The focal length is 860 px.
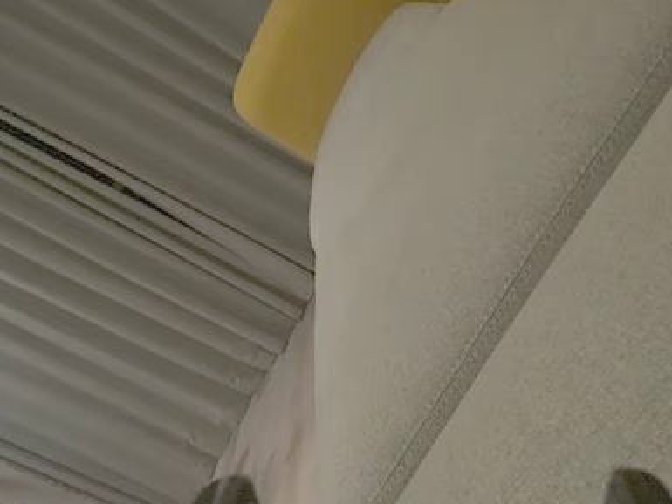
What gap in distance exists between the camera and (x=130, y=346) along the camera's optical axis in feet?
13.204

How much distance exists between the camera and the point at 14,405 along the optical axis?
407.5 cm

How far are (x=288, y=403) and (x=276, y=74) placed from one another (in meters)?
1.109

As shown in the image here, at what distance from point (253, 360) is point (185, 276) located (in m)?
0.483

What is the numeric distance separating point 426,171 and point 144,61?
306.4cm

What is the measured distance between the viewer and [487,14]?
1109mm

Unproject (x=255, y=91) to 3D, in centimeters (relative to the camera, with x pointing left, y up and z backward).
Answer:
(24.5, 49.0, -291.1)

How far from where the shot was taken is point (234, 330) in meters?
3.994

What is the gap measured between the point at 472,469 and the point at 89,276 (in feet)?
12.333

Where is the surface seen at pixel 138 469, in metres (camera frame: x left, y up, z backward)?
(0.955, -1.049, -4.142)

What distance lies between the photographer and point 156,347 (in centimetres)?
402.3

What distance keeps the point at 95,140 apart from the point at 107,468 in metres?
1.511

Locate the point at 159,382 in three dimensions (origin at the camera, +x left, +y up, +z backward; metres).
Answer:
(0.818, -0.612, -4.061)

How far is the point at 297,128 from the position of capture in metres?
2.932

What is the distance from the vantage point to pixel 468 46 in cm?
108.2

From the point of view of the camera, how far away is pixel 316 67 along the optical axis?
2.864 meters

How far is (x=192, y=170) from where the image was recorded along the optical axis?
3866 mm

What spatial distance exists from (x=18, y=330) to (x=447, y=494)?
3920 millimetres

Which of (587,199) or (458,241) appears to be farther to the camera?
(458,241)
